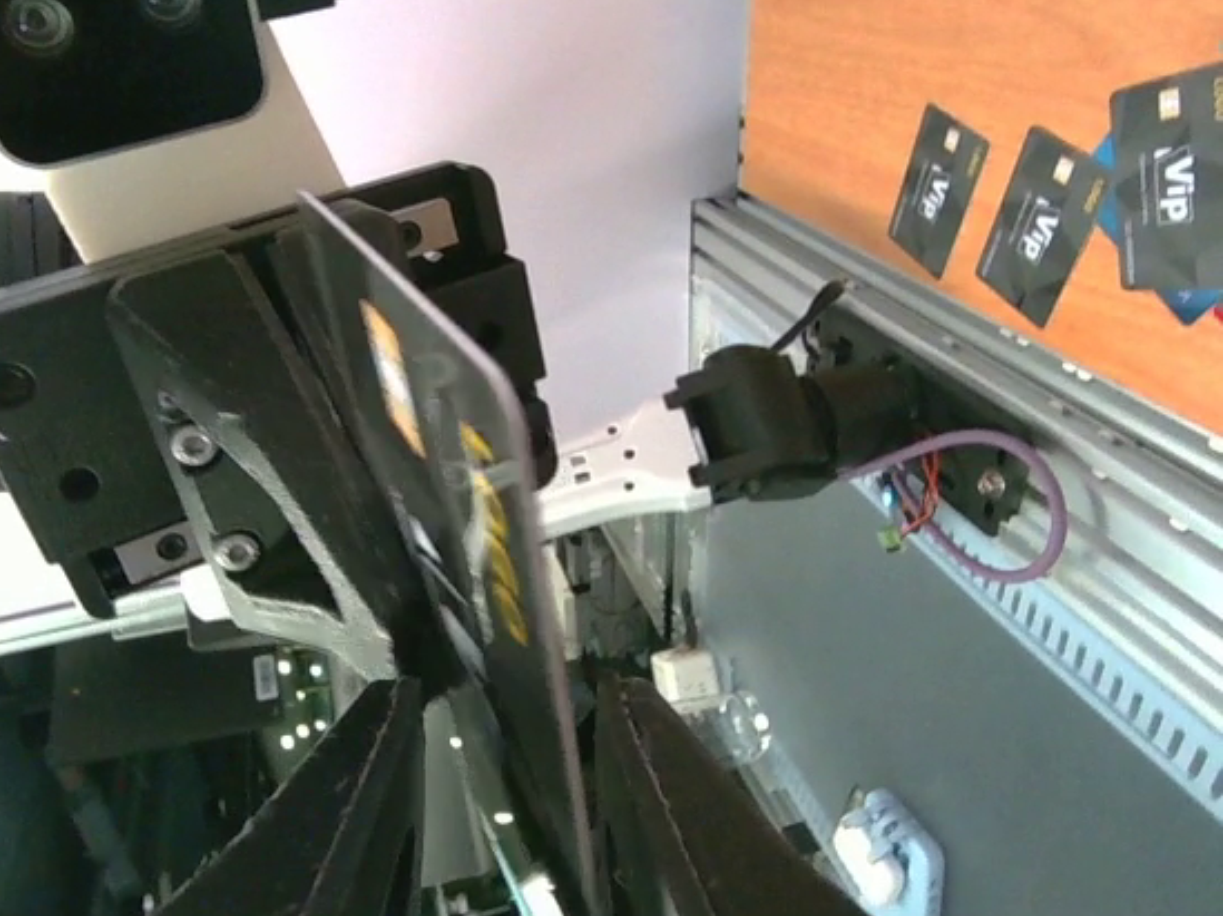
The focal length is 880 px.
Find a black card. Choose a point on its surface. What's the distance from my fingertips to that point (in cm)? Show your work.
Where the fingertips would meet: at (509, 719), depth: about 9.5 cm
Black card: at (1041, 226), depth: about 42.2 cm
Ahead = object depth - fingertip depth = 42.2 - 9.5 = 32.7 cm
Right of the fingertips: about 26.1 cm
Down from the fingertips: about -12.2 cm
Total distance = sqrt(ahead^2 + right^2 + down^2) = sqrt(32.7^2 + 26.1^2 + (-12.2)^2) = 43.6 cm
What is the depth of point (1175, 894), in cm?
41.7
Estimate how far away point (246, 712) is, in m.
0.89
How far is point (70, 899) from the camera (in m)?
3.55
